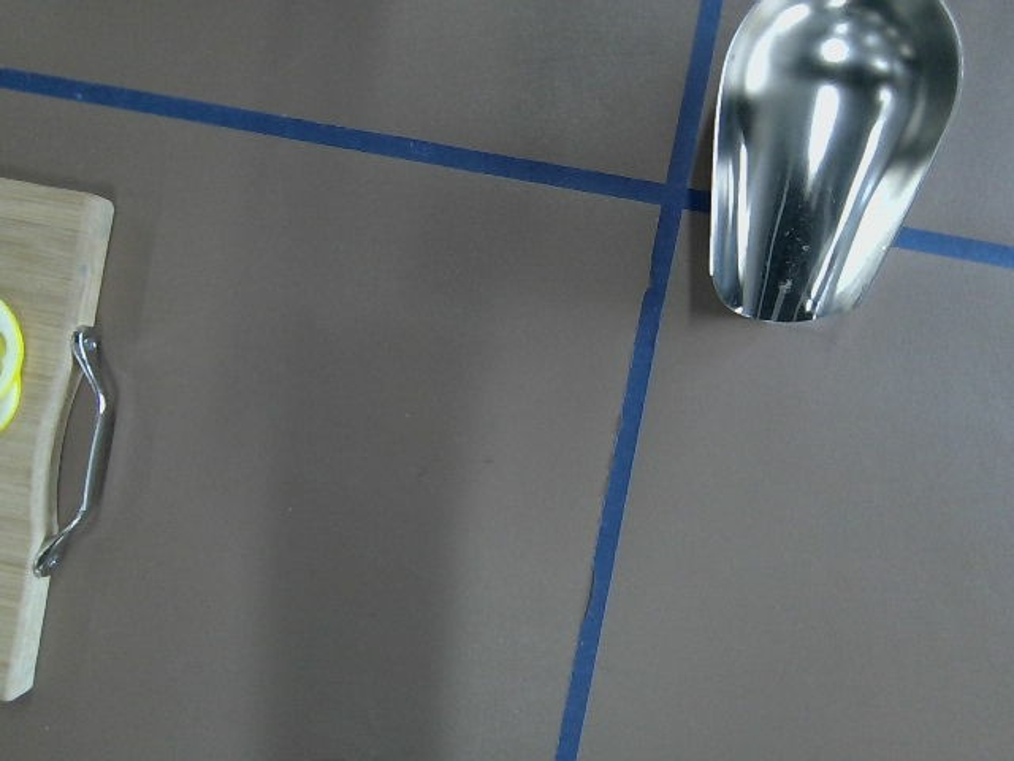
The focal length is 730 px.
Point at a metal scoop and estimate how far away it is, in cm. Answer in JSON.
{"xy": [832, 143], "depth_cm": 31.5}
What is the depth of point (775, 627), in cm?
34.8
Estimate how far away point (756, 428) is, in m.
0.35
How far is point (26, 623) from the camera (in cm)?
34.4
